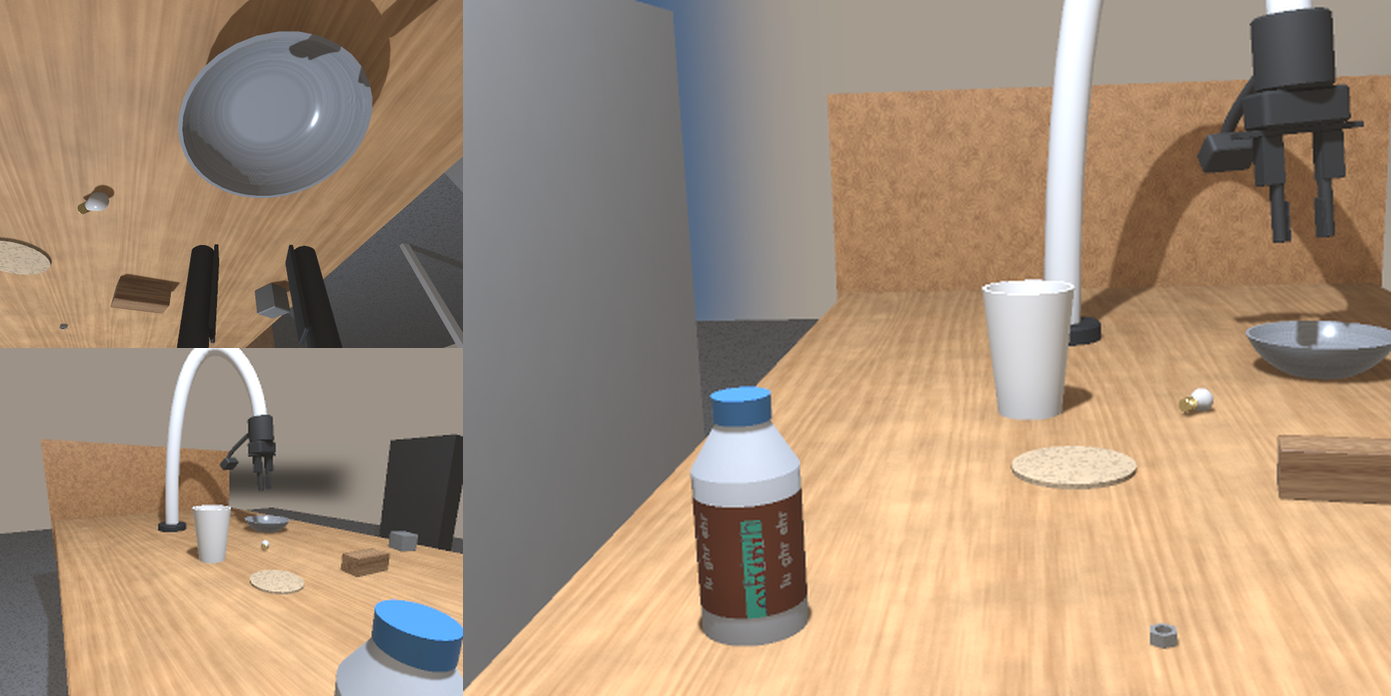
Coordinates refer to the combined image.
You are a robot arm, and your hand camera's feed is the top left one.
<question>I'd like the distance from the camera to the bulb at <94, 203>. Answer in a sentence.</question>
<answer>Looking through the camera, the bulb at <94, 203> is about 271 mm away.</answer>
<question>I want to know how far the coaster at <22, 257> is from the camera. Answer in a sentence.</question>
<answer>The range from the camera to the coaster at <22, 257> is 360 mm.</answer>
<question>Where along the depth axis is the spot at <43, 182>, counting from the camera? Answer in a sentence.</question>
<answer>The spot at <43, 182> has a depth from the camera of 272 mm.</answer>
